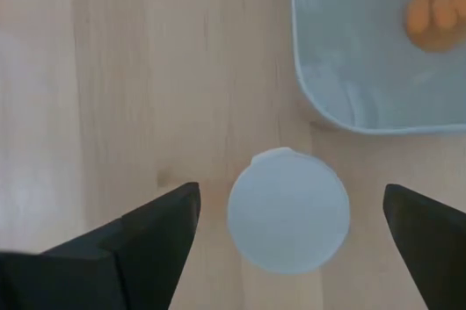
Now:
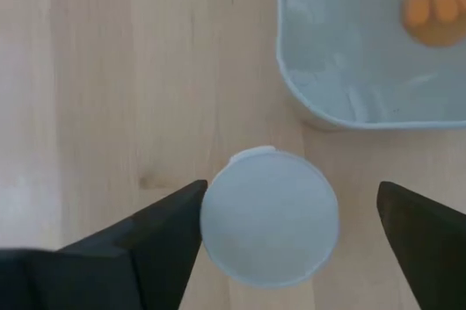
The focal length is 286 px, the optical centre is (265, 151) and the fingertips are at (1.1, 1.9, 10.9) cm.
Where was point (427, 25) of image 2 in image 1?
[427, 32]
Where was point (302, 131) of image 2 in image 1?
[310, 131]
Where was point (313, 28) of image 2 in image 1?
[320, 26]
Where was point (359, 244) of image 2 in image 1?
[365, 238]
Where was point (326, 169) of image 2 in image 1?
[335, 167]
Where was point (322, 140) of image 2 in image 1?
[328, 140]
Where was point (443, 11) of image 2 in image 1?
[442, 19]
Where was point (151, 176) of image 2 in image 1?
[168, 175]
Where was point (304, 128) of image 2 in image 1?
[312, 128]
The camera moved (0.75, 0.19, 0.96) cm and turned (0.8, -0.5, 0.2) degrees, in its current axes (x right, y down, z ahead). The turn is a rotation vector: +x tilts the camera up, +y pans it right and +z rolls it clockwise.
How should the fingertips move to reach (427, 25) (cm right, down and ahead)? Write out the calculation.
In image 1: (427, 32)
Lens distortion: small
With the camera's turn undone = (427, 32) rotated by (-0.8, 0.5, -0.2) degrees = (429, 36)
Shift in y = 36 - 25 = 11 px
Pixels from centre = 36 - 151 = -115 px
Depth = (focal length * move down - pixels from centre * move ahead) / shift = (286 * 0.19 - (-115) * 0.96) / 11 = (54.34 - (-110.4)) / 11 = 164.74 / 11 = 15.0 cm
Right of the camera = (x - centre x) * depth / focal length = (427 - 265) * 15.0 / 286 = 8.5 cm
Down from the camera = (y - centre y) * depth / focal length = (25 - 151) * 15.0 / 286 = -6.6 cm
From the fingertips = (right, down, depth) - fingertips = (8.5, -6.6, 15.0) - (1.1, 1.9, 10.9) = (7.4, -8.5, 4.1) cm
Would closing now pinch that exact spot? no
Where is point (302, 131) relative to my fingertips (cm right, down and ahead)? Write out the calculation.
In image 1: (310, 131)
Lens distortion: small, but the shift is too small to rely on once the turn is undone
Estimated depth: about 15.5 cm
Right of the camera = (x - centre x) * depth / focal length = (302 - 265) * 15.5 / 286 = 2.0 cm
Down from the camera = (y - centre y) * depth / focal length = (131 - 151) * 15.5 / 286 = -1.1 cm
From the fingertips = (right, down, depth) - fingertips = (2.0, -1.1, 15.5) - (1.1, 1.9, 10.9) = (0.9, -3.0, 4.6) cm
Would closing now pinch that exact spot? no
